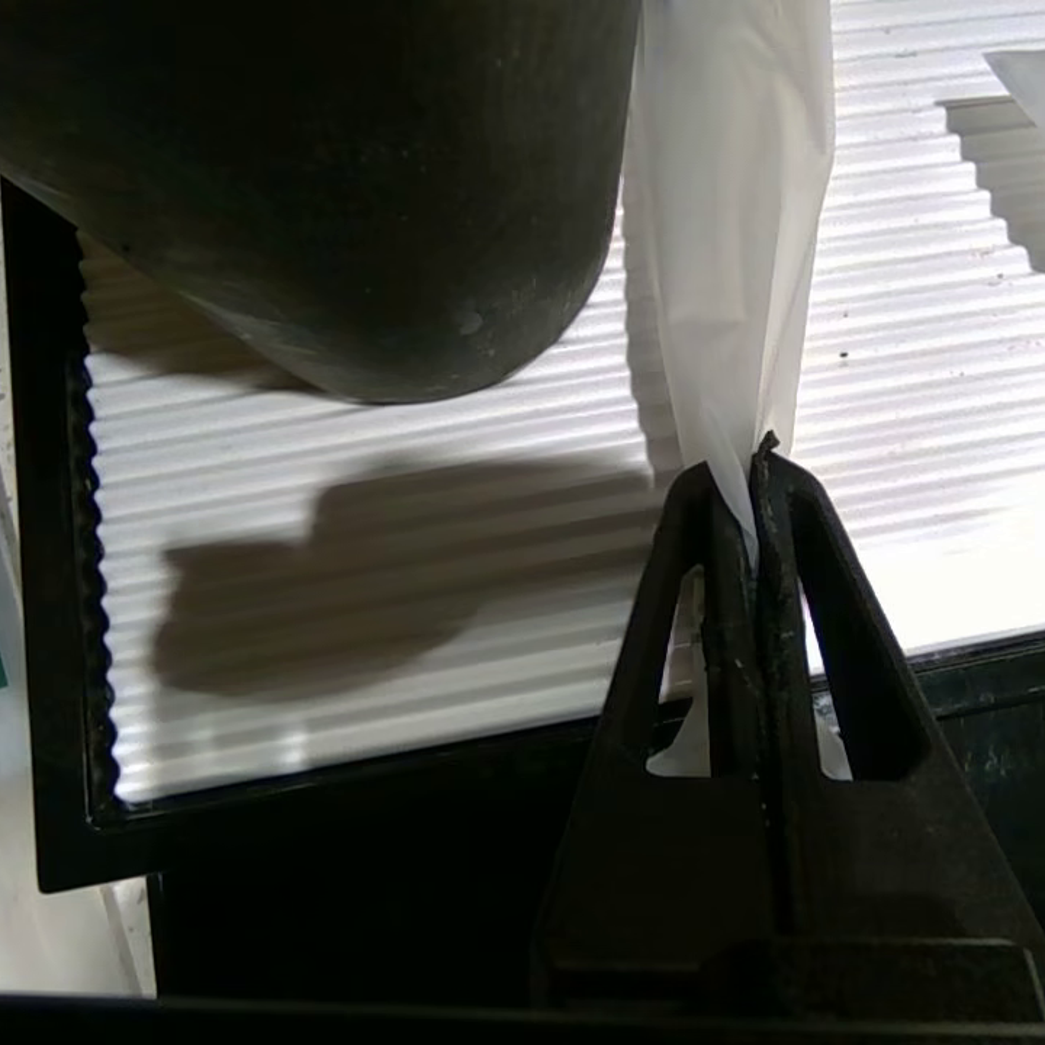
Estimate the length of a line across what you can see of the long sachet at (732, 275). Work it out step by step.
True size ~ 2.7 cm
Opposite edges: (626, 264), (810, 283)
Size in the image = sqrt((810 - 626)**2 + (283 - 264)**2) = 185 px
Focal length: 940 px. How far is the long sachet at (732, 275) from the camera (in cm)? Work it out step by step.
Distance from the camera = focal length * true size / size in the image = 940 * 2.7 / 185 = 13.7 cm
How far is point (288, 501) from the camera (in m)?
0.13
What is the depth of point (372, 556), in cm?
13.0
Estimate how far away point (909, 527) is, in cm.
13.4
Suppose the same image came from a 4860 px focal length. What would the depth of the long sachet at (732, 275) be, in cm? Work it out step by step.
Distance from the camera = focal length * true size / size in the image = 4860 * 2.7 / 185 = 70.9 cm
